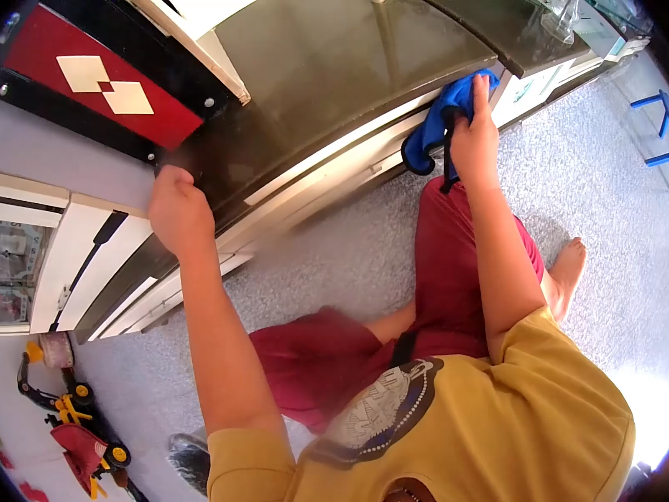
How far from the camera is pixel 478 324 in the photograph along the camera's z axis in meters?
0.402

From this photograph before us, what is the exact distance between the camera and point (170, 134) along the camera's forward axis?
0.283 metres

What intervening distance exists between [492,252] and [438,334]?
0.200 m

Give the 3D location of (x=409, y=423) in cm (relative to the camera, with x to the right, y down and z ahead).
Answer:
(7.3, 16.6, 19.9)

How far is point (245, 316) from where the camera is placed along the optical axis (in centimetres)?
67.2

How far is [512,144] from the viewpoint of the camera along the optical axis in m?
0.551

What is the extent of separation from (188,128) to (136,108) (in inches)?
3.59

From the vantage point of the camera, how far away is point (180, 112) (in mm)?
265

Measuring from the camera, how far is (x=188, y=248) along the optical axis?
0.270 meters

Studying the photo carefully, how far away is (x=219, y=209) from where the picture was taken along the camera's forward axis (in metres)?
0.324

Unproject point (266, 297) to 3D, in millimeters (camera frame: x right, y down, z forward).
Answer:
(-181, 124, 662)

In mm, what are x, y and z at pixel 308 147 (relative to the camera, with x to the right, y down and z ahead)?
(-30, -122, 286)

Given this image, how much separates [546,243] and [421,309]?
16.86 inches

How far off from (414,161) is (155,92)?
0.373 meters

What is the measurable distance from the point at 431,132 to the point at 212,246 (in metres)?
0.322

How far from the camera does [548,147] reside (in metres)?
0.528

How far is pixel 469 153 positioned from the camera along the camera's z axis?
0.890ft
